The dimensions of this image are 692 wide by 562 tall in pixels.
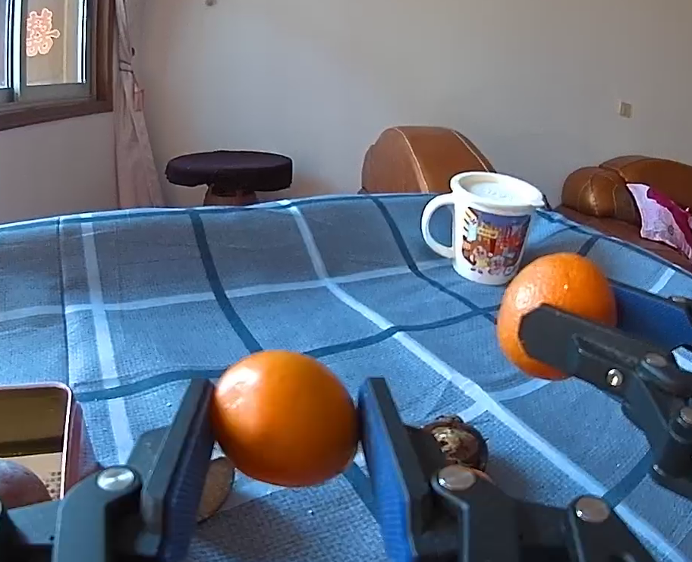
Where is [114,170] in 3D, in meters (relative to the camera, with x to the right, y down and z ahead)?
(-1.209, -0.590, 2.186)

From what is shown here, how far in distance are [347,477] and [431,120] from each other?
2450mm

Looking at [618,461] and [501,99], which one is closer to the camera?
[618,461]

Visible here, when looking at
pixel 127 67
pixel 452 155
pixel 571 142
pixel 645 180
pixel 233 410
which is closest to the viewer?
pixel 233 410

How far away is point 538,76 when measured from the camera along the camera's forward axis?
2313 mm

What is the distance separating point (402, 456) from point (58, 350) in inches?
11.46

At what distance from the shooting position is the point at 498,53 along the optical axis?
7.436 ft

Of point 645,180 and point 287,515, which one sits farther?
point 645,180

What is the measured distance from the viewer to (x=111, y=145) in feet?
6.943

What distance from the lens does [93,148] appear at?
6.371ft

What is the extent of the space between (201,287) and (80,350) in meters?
0.125

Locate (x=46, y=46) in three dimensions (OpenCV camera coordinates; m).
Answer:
(-1.356, -1.104, 1.622)

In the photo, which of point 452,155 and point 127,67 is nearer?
point 452,155

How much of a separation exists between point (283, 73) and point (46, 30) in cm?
126.4

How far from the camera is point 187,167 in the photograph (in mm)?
1956

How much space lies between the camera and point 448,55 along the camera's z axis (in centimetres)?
227.5

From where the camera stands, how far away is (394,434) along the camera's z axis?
9.5cm

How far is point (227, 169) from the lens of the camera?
1.954 metres

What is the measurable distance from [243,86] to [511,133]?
1.524 metres

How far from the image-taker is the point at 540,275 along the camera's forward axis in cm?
15.4

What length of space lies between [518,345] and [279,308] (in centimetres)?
26.2

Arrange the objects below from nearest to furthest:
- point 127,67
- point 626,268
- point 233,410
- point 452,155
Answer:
point 233,410
point 626,268
point 452,155
point 127,67

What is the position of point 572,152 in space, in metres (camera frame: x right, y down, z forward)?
(1.382, -0.756, 2.484)
